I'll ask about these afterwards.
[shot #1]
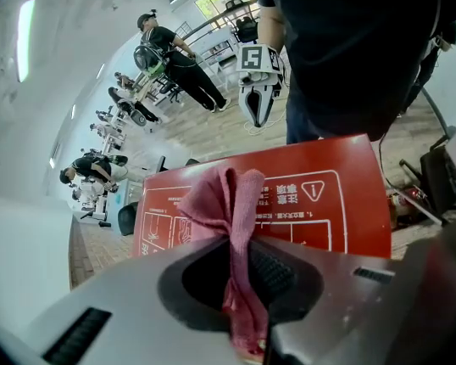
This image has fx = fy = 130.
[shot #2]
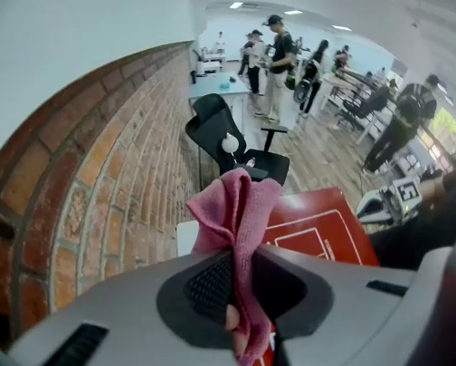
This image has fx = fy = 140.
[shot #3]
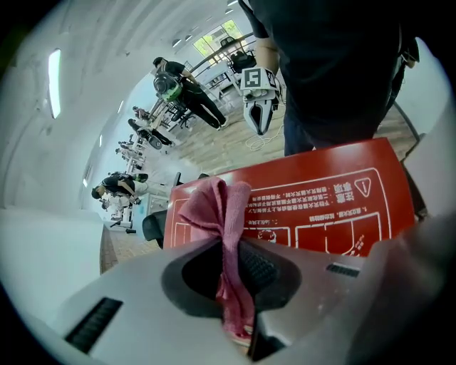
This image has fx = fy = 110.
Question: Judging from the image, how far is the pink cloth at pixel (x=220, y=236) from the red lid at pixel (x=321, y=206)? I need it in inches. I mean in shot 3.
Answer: Approx. 3.8 in

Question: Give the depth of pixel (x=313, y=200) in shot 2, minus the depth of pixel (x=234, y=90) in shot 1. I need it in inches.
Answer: -70.5 in

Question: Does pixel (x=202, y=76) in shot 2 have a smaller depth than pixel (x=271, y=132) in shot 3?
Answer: No

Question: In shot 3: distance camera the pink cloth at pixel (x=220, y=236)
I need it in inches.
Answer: Approx. 3.8 in

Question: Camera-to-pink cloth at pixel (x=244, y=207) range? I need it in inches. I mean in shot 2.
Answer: Approx. 3.9 in

